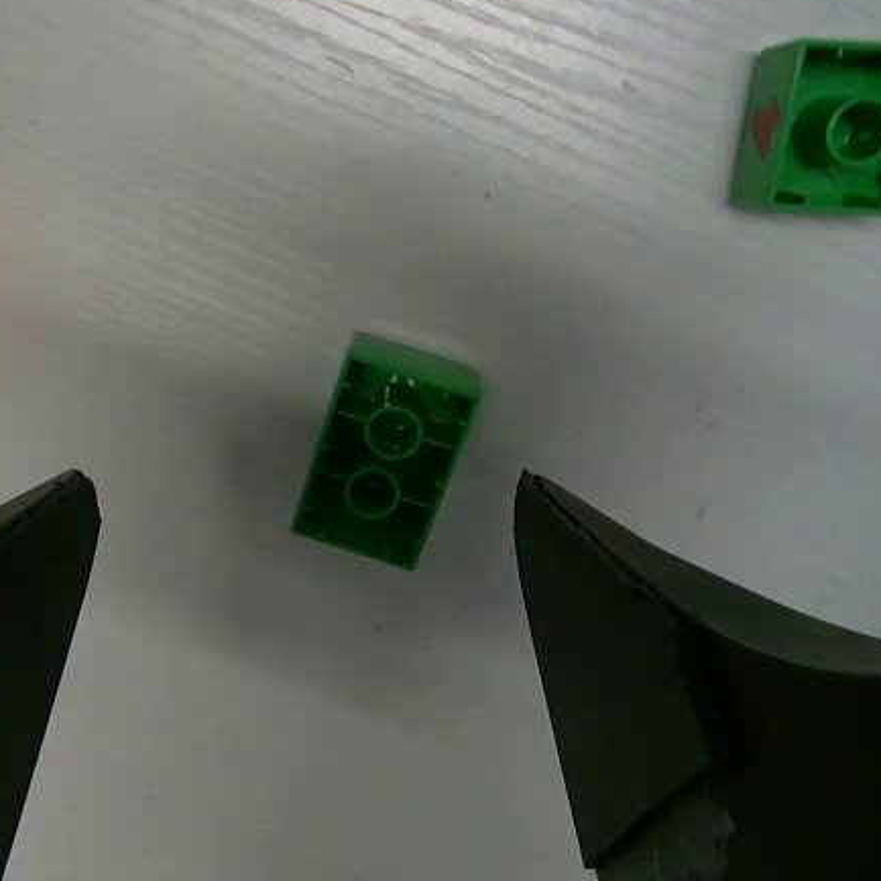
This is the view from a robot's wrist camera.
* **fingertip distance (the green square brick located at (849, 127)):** 13.2 centimetres
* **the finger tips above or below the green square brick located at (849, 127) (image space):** below
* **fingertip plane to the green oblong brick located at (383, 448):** 2.7 centimetres
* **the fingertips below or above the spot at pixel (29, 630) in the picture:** above
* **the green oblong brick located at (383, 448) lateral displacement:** right 1.6 centimetres
